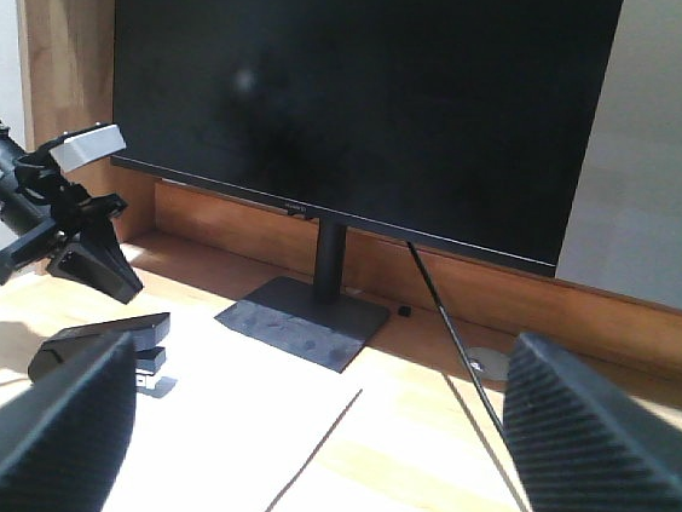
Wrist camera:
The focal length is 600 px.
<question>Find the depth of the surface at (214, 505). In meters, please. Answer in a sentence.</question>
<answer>Along the camera's viewing axis, the surface at (214, 505) is 0.457 m out.</answer>
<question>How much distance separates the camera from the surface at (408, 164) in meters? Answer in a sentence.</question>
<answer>From the lens, the surface at (408, 164) is about 0.574 m away.</answer>
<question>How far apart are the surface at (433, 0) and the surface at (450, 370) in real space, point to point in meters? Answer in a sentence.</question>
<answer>In the real scene, the surface at (433, 0) and the surface at (450, 370) are separated by 0.377 m, point to point.</answer>
